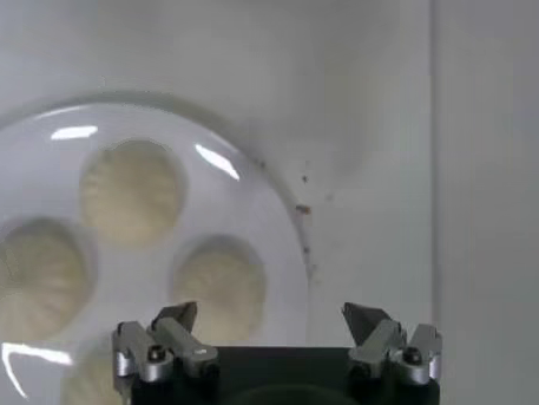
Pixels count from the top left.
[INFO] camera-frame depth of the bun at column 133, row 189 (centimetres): 31.0
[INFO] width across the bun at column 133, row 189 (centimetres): 7.9
